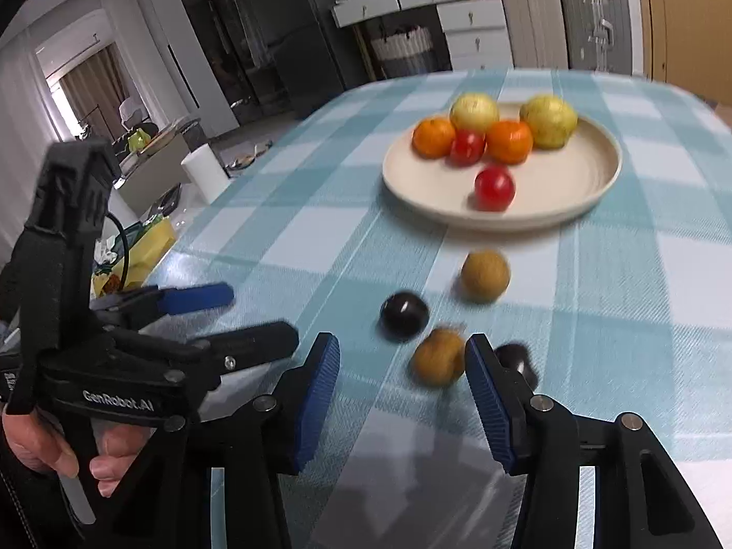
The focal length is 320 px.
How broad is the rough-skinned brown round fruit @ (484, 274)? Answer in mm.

26 mm

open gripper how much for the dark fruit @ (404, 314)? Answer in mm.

24 mm

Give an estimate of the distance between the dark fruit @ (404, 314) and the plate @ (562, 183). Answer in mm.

161 mm

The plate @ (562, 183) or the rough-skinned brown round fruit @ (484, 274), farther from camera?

the plate

